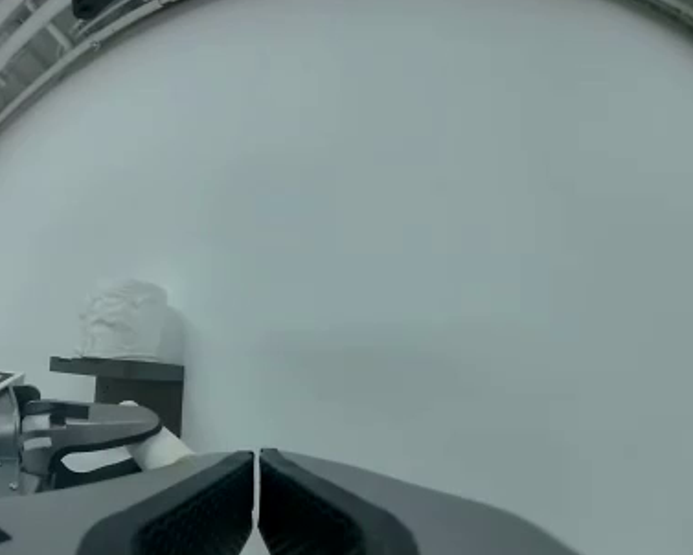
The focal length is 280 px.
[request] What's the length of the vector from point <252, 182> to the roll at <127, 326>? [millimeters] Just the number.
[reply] 267
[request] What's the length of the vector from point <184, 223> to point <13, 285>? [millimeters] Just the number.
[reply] 533
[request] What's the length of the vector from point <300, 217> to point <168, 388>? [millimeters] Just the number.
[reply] 283
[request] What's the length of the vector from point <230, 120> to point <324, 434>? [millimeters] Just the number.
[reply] 523
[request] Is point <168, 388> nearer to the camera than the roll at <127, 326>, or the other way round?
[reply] roll at <127, 326>
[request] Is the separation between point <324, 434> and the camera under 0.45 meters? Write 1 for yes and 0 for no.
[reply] 1
